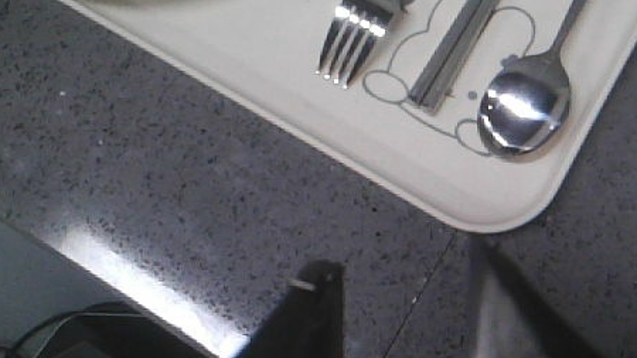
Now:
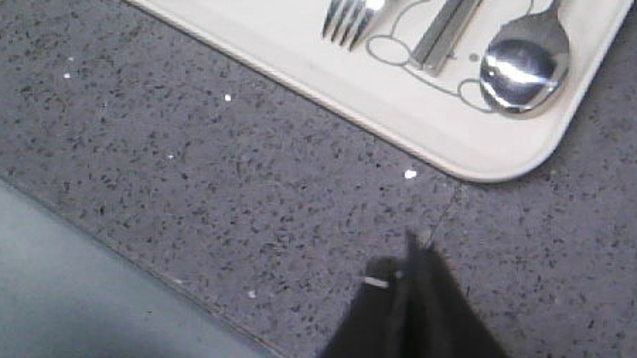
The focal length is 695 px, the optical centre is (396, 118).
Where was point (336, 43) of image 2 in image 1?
[332, 78]
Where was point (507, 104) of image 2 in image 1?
[505, 143]
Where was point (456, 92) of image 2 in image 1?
[453, 134]
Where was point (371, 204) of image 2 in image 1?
[367, 250]
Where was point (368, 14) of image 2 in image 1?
[366, 49]
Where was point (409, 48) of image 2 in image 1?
[407, 85]
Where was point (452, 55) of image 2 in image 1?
[450, 93]
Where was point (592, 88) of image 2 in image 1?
[592, 128]
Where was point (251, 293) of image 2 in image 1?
hidden
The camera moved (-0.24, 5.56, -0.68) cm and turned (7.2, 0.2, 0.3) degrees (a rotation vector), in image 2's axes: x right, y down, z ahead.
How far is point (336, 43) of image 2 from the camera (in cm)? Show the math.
Same point in image 1: (332, 78)
Lens distortion: small
Without the rotation = (332, 78) rotated by (-7.2, -0.2, -0.3) degrees = (330, 166)
Parallax in y = 166 - 43 = 123 px
Pixels from centre = 166 - 118 = 48 px
Depth = (focal length * move down - pixels from centre * move ahead) / parallax = (695 * 5.56 - 48 * (-0.68)) / 123 = (3864.2 - (-32.64)) / 123 = 3896.84 / 123 = 31.7 cm
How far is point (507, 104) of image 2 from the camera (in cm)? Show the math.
Same point in image 1: (505, 143)
Lens distortion: small
Without the rotation = (505, 143) rotated by (-7.2, -0.2, -0.3) degrees = (504, 231)
Parallax in y = 231 - 104 = 127 px
Pixels from centre = 231 - 118 = 113 px
Depth = (focal length * move down - pixels from centre * move ahead) / parallax = (695 * 5.56 - 113 * (-0.68)) / 127 = (3864.2 - (-76.84)) / 127 = 3941.04 / 127 = 31.0 cm
